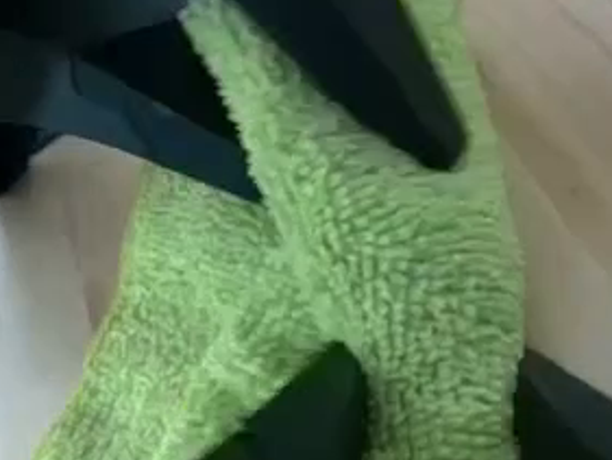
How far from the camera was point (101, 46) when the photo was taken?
126mm

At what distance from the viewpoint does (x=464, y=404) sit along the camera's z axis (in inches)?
3.51

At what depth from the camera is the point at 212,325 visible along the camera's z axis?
129 mm

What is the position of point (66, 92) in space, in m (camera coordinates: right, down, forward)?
(-0.041, -0.023, 0.125)

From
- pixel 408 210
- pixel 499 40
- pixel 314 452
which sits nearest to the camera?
pixel 314 452

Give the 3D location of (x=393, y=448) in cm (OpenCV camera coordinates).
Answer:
(1.1, 2.8, 8.9)

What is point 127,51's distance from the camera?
12.7 centimetres

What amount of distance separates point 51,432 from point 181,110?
0.232 ft

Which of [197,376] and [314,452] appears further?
[197,376]

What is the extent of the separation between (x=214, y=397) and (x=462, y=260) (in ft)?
0.16

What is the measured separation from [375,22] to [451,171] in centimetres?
2.5

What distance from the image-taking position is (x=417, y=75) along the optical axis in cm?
10.4

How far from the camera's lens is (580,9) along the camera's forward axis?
0.426 feet

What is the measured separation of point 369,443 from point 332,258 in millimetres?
27

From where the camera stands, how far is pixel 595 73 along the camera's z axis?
0.12m

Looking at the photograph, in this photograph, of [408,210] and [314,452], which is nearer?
[314,452]

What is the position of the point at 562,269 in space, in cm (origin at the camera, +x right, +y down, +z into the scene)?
(4.3, 0.7, 11.4)

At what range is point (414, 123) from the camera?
0.342 ft

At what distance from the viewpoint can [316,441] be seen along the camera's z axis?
0.236ft

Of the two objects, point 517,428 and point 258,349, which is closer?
point 517,428

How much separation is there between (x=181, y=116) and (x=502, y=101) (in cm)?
5.9

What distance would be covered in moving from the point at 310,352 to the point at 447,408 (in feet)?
0.10

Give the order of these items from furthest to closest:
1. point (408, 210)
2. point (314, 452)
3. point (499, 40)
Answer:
point (499, 40) → point (408, 210) → point (314, 452)
